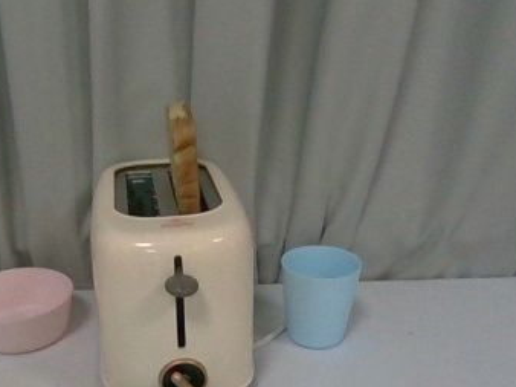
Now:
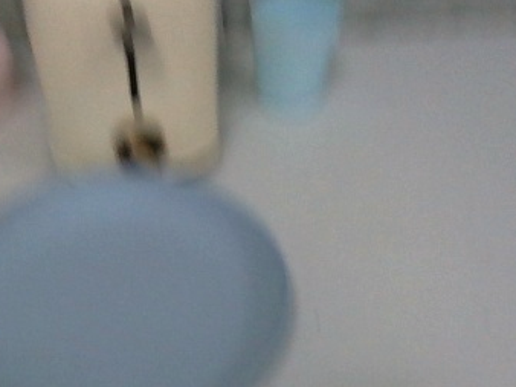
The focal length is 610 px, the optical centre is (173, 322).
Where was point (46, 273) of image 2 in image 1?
out of view
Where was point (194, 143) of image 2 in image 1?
[232, 380]
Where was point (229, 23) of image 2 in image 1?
[263, 277]
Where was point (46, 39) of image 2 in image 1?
[109, 296]
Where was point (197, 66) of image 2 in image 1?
[235, 319]
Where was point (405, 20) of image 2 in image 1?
[417, 275]
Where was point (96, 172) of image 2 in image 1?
out of view
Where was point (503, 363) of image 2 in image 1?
out of view
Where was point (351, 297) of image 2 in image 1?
out of view
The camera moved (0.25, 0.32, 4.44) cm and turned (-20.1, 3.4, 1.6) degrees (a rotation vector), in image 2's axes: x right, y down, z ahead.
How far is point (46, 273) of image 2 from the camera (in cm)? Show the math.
Match in image 1: out of view, so can't triangulate
Depth by eye ~ 45.7 cm
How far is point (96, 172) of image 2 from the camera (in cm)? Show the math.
Match in image 1: out of view, so can't triangulate
Depth by eye ~ 45.4 cm
